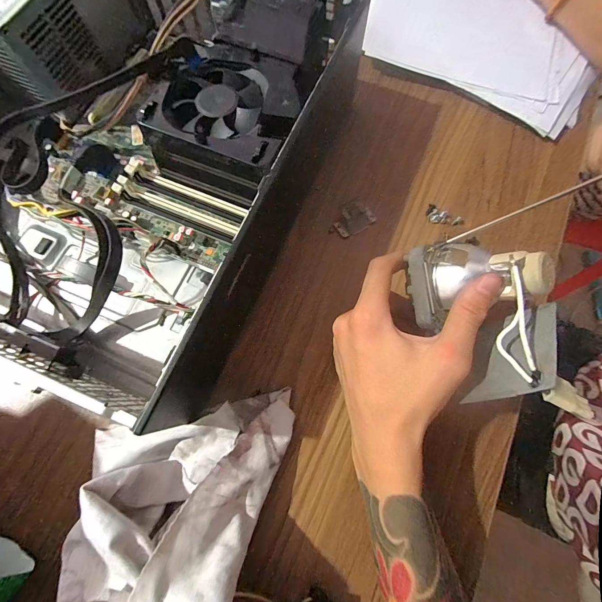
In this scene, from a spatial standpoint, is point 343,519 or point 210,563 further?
point 343,519

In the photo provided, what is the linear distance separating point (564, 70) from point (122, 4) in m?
0.488

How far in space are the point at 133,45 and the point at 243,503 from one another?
467 mm

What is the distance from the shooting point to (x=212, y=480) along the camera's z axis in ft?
0.699

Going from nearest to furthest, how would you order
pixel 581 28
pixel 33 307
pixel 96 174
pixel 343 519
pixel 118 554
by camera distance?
pixel 118 554 < pixel 343 519 < pixel 33 307 < pixel 96 174 < pixel 581 28

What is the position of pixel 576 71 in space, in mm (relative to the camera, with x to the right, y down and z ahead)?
(317, -263, 369)

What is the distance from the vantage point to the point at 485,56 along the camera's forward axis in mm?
368

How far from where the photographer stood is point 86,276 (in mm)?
269

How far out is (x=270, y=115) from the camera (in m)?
0.257

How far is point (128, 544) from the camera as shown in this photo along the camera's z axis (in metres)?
0.181

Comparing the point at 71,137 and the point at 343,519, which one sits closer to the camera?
the point at 343,519

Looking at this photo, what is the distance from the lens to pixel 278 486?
0.810 feet

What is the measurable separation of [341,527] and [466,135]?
39.8 cm

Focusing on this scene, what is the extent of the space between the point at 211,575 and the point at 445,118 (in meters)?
0.453

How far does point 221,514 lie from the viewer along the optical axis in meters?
0.207

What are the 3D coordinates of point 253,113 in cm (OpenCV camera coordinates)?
(-3.9, -15.3, 25.9)

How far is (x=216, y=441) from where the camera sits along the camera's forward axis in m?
0.236

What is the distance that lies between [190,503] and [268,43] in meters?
0.357

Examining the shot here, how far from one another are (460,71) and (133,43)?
36.4cm

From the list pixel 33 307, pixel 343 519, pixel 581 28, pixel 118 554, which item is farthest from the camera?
pixel 581 28

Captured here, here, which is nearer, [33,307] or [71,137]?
[33,307]

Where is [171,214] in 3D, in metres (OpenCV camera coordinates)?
(-0.122, -0.082, 0.298)

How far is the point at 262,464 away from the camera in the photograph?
23.2 centimetres
